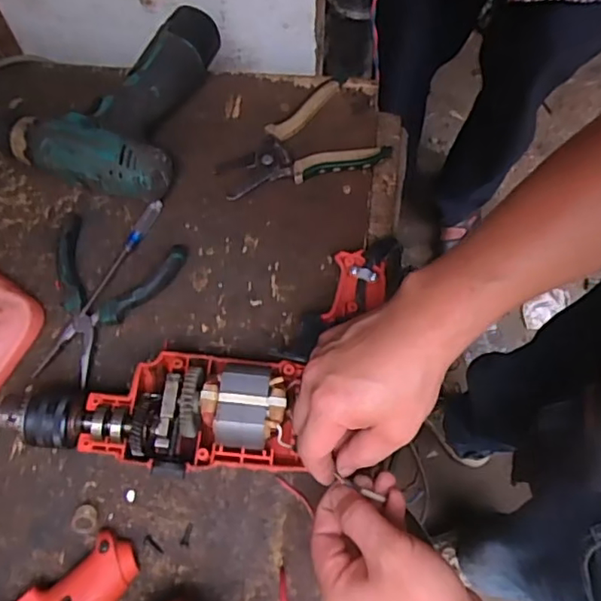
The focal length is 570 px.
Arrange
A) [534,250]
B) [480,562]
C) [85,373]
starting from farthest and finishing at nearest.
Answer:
1. [480,562]
2. [85,373]
3. [534,250]

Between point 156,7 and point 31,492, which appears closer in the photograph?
point 31,492

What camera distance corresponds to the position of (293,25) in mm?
598

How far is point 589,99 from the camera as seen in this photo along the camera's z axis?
154.2 centimetres

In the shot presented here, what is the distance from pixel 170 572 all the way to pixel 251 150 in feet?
1.213

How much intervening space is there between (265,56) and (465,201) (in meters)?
0.744

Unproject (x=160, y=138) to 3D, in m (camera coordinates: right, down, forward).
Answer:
(-0.136, -0.158, 0.557)

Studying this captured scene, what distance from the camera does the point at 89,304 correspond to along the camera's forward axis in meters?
0.485

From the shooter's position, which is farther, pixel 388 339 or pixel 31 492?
pixel 31 492

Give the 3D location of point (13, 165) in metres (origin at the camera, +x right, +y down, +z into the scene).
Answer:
(-0.275, -0.130, 0.550)

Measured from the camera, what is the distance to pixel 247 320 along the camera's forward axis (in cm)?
49.4

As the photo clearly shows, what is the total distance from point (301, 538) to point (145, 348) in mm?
199

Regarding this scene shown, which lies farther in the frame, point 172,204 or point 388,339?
point 172,204

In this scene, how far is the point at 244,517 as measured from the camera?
439 mm

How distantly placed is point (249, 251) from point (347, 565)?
275mm

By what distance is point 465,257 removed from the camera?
34.6 centimetres

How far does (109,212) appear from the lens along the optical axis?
1.754 feet

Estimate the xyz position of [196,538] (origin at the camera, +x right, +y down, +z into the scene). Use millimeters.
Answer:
(-78, 180, 434)

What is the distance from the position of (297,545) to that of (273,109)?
1.300 ft

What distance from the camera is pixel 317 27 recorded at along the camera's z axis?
1.971 ft

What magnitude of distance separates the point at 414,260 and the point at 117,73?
93.1cm

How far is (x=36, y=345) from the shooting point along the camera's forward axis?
1.601 ft

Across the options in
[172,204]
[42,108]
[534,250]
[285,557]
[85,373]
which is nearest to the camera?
[534,250]
